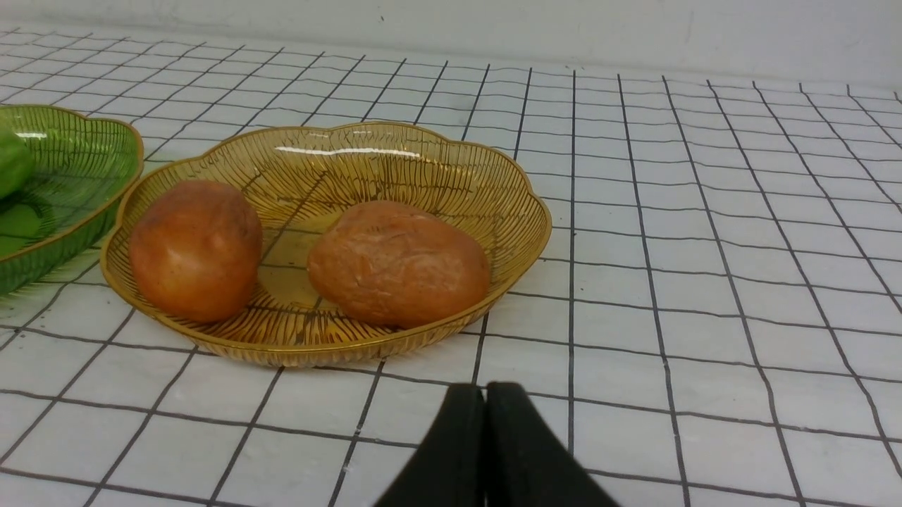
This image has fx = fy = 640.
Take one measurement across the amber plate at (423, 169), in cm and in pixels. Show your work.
True size ≈ 24.0 cm
Edges: (100, 258), (551, 231)
Apparent size = √((551 − 100)² + (258 − 231)²) = 452 px
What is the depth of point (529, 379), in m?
0.322
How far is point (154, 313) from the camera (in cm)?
31.0
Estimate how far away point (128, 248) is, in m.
0.347
